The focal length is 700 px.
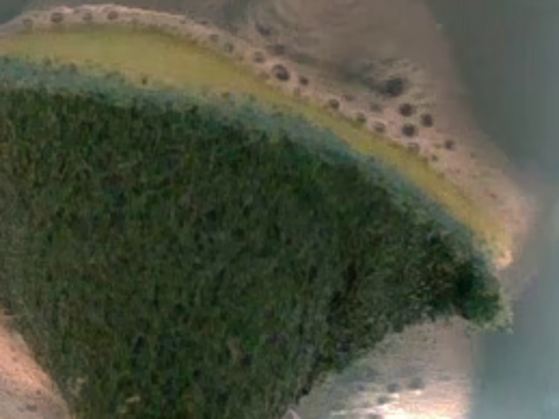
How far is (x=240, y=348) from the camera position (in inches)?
2.94

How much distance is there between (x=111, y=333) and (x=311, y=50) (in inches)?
1.51

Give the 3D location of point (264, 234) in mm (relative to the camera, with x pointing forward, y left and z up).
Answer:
(75, 2, -3)

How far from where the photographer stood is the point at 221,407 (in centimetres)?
7.4

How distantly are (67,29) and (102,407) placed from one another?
42 mm

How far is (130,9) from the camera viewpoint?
77 millimetres

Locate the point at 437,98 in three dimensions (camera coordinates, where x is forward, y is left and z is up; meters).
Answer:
(0.083, -0.017, 0.013)

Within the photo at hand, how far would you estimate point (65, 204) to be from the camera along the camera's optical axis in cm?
7.3

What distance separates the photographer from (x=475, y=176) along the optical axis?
85 mm

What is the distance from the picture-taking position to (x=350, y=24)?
80mm

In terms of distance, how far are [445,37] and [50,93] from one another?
4.4 centimetres

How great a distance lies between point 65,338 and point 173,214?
0.059 ft

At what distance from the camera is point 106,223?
73 mm

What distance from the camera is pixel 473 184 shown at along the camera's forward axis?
0.086 meters

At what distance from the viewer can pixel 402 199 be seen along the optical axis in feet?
0.260

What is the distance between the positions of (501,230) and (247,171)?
33 mm

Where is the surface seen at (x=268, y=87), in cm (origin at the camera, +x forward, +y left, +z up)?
(7.9, 0.1, 1.4)

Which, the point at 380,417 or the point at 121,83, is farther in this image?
the point at 380,417
